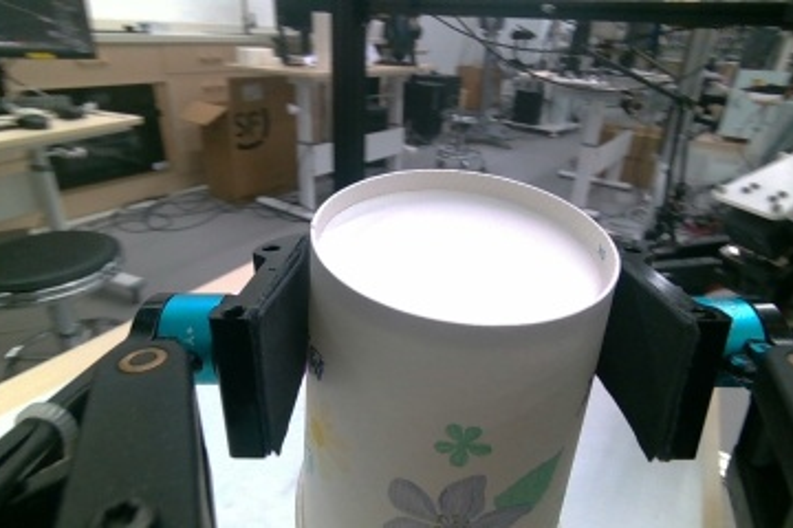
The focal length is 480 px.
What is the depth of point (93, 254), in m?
1.120
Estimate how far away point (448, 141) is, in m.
4.176
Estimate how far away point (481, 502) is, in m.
0.086
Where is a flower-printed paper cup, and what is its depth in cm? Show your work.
Position in the image: (465, 269)
Opposite edges: (312, 345), (596, 359)
Size in the image = sqrt((596 - 312)^2 + (359 - 345)^2) = 284 px
True size: about 5.1 cm
Distance = focal length * true size / size in the image = 480 * 5.1 / 284 = 8.6 cm
